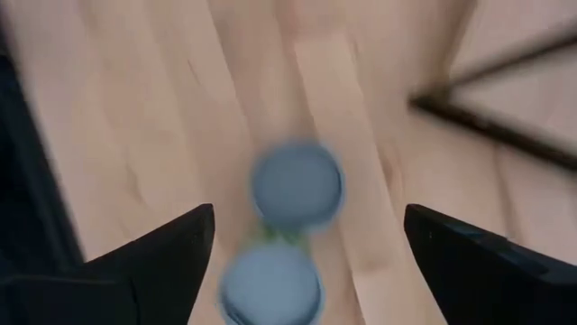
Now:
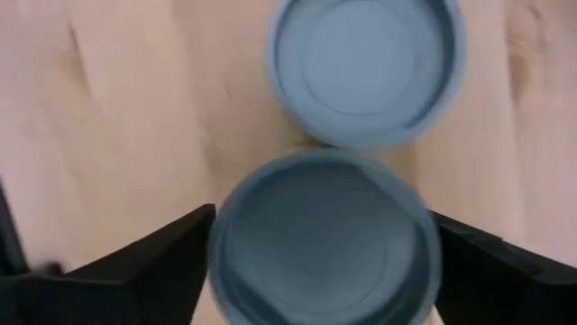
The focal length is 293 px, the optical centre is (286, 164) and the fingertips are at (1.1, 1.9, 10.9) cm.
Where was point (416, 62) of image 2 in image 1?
[320, 184]
